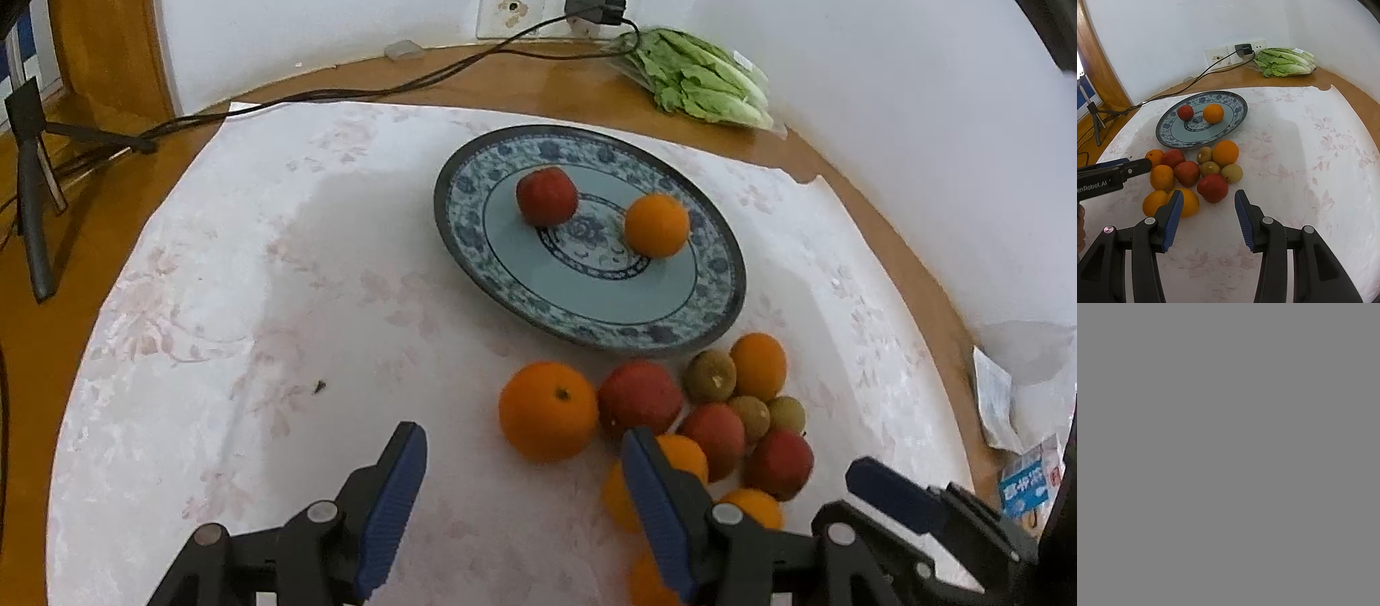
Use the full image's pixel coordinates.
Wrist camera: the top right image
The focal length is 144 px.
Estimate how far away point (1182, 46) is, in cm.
39.2
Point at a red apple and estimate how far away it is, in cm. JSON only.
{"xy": [1212, 188], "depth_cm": 14.4}
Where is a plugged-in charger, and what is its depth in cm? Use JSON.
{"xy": [1243, 50], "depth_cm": 38.6}
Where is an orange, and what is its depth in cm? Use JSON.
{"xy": [1187, 201], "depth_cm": 14.5}
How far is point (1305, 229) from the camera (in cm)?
6.4
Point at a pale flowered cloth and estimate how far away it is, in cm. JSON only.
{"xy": [1314, 163], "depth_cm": 15.0}
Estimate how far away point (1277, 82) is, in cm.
32.1
